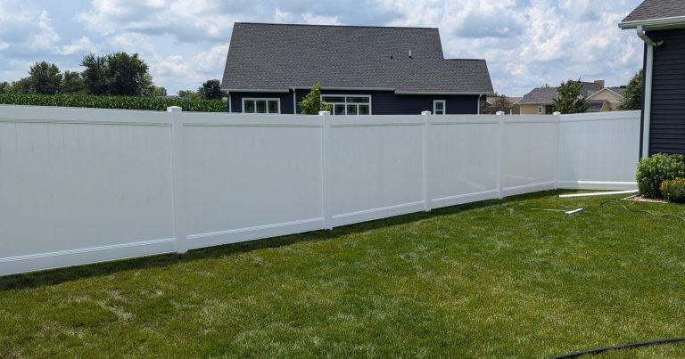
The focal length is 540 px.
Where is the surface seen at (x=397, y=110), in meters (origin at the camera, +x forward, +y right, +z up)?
(25.45, 2.57, 3.26)

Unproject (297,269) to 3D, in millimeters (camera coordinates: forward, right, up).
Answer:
(5758, -477, -954)

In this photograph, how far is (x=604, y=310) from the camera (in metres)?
4.41

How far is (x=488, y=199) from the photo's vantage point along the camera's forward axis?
413 inches

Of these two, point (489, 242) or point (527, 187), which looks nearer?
point (489, 242)

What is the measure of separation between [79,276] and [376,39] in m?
24.6

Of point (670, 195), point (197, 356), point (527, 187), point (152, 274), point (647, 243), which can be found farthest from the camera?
point (527, 187)

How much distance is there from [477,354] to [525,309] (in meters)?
1.04

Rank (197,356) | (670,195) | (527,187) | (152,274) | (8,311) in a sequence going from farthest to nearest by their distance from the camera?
(527,187) → (670,195) → (152,274) → (8,311) → (197,356)

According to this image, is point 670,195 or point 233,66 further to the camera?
point 233,66

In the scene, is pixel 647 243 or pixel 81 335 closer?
pixel 81 335

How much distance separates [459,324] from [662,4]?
9.13 meters

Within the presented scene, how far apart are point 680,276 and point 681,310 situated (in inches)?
42.1

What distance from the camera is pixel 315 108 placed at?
72.6 ft

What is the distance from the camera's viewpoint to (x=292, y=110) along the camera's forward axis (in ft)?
79.7

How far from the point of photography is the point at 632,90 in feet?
154

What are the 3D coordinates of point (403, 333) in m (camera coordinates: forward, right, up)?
(4.00, 0.45, -1.14)

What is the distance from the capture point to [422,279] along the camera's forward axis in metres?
5.37

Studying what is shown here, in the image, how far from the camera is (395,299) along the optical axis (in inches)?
187

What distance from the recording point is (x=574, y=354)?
3.61m

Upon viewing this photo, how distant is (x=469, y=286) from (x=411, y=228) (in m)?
2.73

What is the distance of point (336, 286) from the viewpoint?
515 centimetres

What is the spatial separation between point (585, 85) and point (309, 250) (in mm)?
82106
